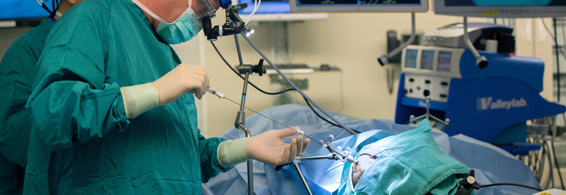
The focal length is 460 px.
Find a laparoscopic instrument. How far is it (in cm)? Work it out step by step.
Location: (327, 145)
Edges: (206, 90), (358, 162)
Span in the image = √((358 - 206)² + (162 - 90)²) = 168 px
Actual span ≈ 47.6 cm
Depth = focal length × actual span / span in the image = 460 × 47.6 / 168 = 130.3 cm
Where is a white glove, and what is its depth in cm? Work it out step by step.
Location: (261, 149)
Edges: (217, 154), (308, 143)
Span in the image = √((308 - 217)² + (154 - 143)²) = 92 px
Actual span ≈ 24.4 cm
Depth = focal length × actual span / span in the image = 460 × 24.4 / 92 = 122.0 cm
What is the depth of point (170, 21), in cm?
122.9
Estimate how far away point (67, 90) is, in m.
0.934
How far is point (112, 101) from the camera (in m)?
0.958
